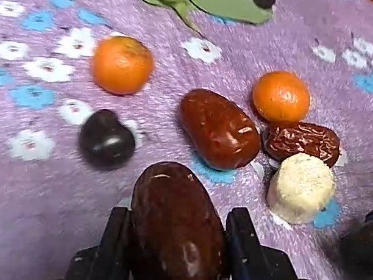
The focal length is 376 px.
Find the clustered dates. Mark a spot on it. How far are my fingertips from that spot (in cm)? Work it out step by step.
Where the fingertips would meet: pixel (179, 218), depth: about 13.1 cm
Clustered dates: pixel (220, 128), depth: about 17.6 cm
Forward = object depth - fingertip depth = 17.6 - 13.1 = 4.5 cm
Right of the fingertips: about 1.9 cm
Down from the fingertips: about -3.1 cm
Total distance = sqrt(forward^2 + right^2 + down^2) = sqrt(4.5^2 + 1.9^2 + (-3.1)^2) = 5.8 cm
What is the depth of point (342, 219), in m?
0.188
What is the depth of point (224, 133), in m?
0.175
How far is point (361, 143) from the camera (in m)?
0.233
